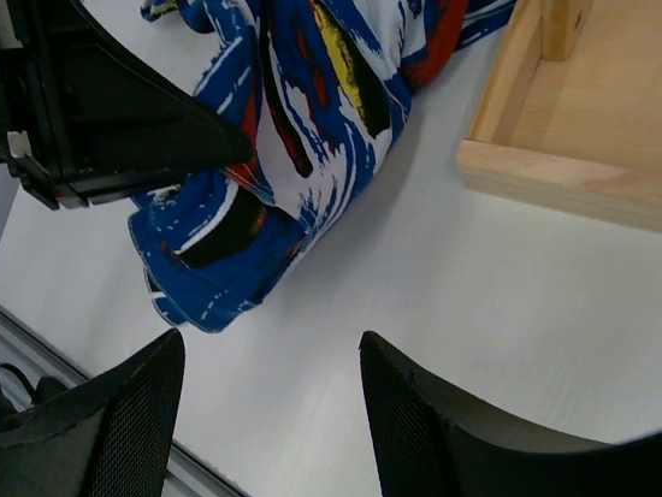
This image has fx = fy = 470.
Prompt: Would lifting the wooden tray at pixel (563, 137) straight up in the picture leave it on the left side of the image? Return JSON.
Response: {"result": "no"}

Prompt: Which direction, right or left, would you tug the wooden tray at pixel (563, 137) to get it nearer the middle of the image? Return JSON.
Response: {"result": "left"}

